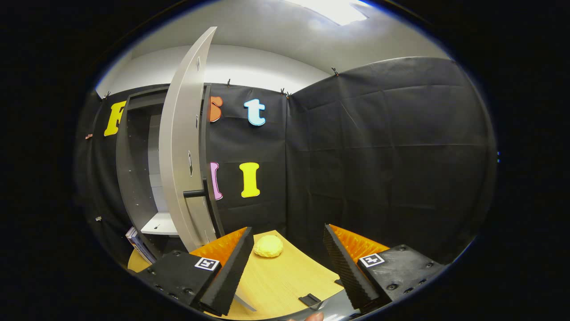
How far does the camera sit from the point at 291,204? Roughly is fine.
Maybe 1.14 metres.

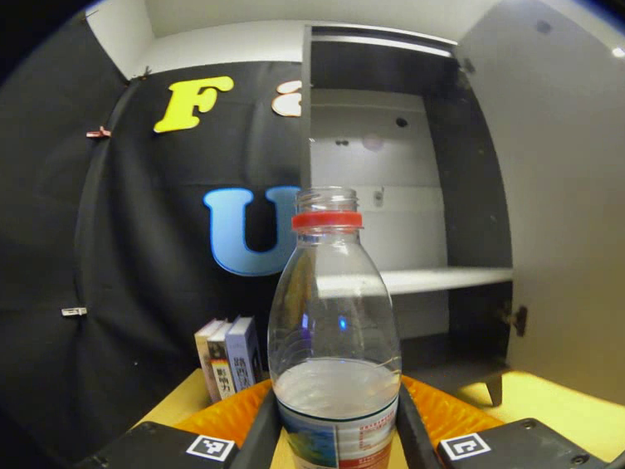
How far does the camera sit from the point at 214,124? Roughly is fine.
Maybe 0.83 metres.

